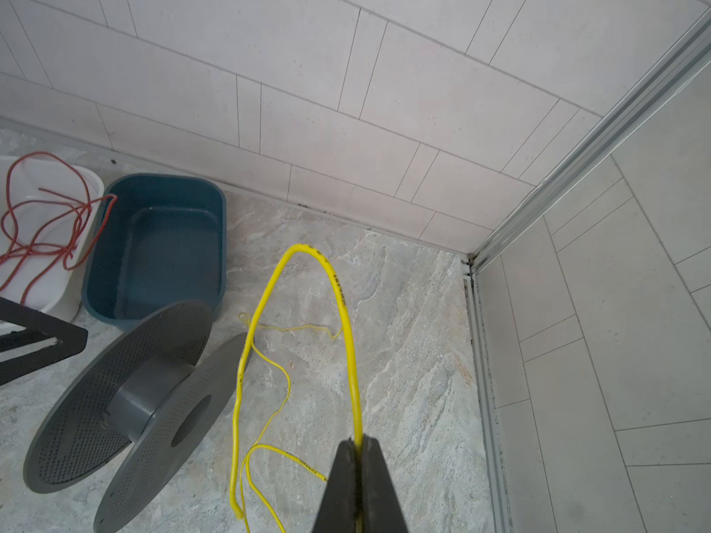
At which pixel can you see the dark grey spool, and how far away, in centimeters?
(133,396), 26.7 centimeters

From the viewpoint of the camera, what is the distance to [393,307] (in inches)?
22.42

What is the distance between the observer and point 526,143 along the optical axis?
0.51 meters

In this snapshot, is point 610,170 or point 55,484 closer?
point 55,484

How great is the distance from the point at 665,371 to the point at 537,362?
0.589 feet

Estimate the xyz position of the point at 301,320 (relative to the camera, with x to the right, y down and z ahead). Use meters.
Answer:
(-0.092, 0.087, 0.505)

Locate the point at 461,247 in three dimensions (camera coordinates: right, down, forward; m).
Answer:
(0.257, -0.039, 0.723)

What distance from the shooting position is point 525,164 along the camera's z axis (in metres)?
0.54

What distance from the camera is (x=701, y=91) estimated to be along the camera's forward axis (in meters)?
0.38

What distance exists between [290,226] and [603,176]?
0.54 meters

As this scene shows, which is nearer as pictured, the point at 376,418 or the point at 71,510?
the point at 71,510

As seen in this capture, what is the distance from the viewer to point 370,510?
0.06 meters

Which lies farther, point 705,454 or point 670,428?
point 670,428

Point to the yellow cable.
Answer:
(352,364)

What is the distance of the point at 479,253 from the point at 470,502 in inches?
18.48

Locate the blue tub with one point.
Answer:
(219,240)

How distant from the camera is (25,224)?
45.7 centimetres

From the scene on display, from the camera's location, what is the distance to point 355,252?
613 millimetres

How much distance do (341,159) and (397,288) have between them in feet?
0.84

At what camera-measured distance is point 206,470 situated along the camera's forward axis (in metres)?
0.36
